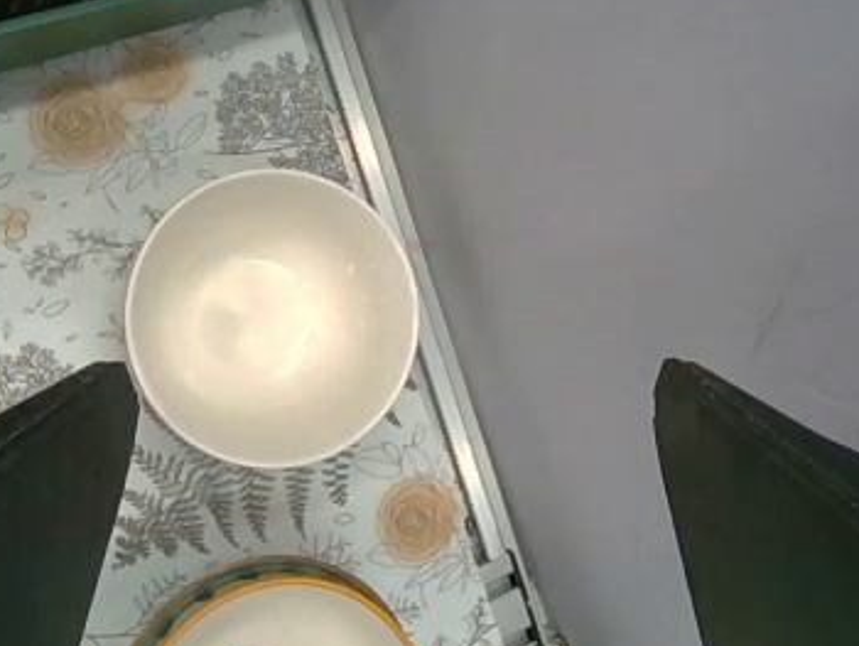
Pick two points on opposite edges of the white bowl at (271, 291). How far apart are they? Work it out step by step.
True size ~ 11.6 cm
Opposite edges: (272, 170), (272, 467)
Size in pixels = 467 - 170 = 297 px
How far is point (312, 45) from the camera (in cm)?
46.1
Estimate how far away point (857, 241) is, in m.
0.263
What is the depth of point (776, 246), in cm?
28.9
